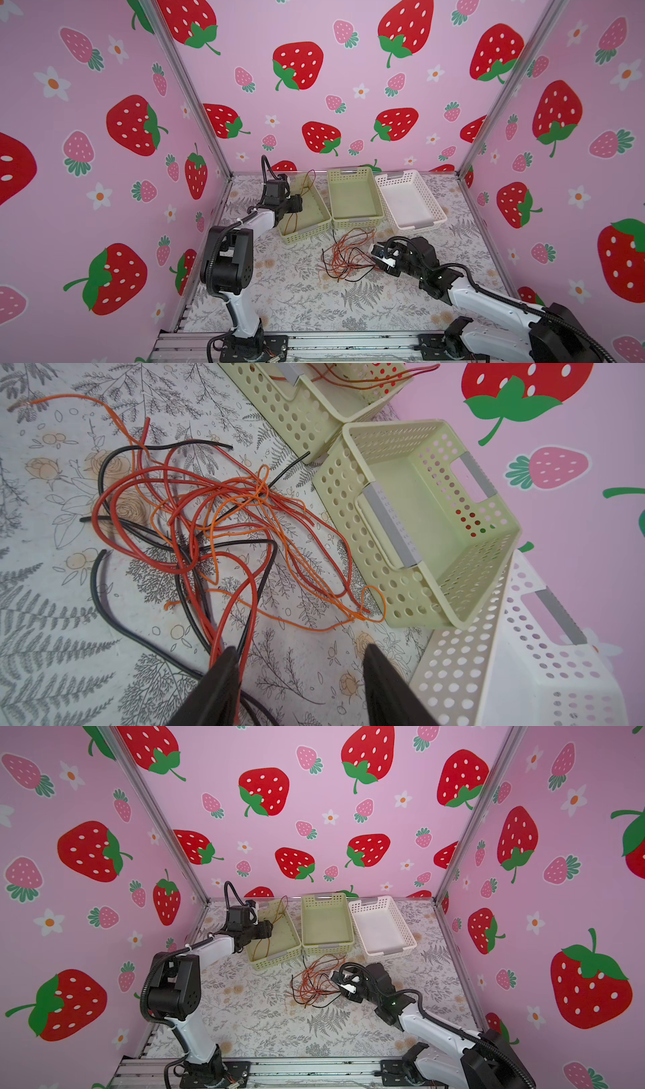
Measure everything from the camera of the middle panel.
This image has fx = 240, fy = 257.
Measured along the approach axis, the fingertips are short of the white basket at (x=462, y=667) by 0.08 m.
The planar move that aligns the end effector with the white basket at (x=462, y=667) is 0.15 m to the right and 0.12 m down.
